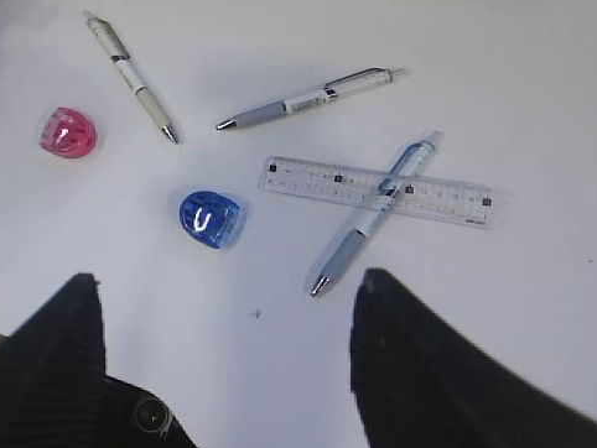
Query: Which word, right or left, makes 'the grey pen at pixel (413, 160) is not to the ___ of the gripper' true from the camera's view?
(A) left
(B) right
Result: A
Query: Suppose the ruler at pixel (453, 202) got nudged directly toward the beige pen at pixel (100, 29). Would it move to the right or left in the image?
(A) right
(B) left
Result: B
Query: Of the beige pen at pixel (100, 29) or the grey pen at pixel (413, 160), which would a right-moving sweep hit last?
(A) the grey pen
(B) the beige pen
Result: A
